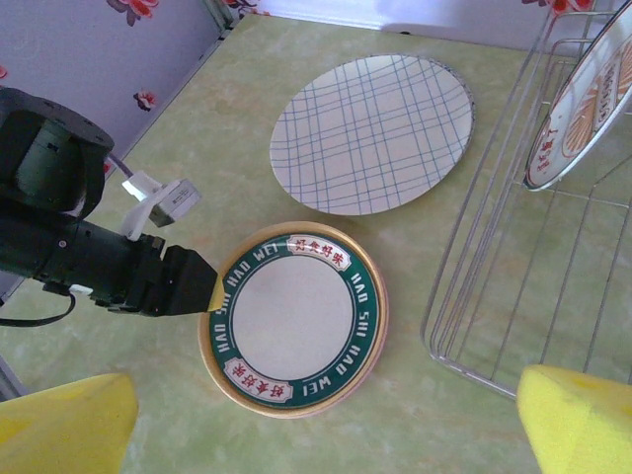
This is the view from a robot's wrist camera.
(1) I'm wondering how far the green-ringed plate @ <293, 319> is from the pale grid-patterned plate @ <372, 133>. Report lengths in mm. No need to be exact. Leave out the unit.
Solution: 249
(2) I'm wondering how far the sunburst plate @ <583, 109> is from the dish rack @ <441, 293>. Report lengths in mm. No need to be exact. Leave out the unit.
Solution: 214
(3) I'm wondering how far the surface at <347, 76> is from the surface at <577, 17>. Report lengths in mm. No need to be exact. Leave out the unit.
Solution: 275
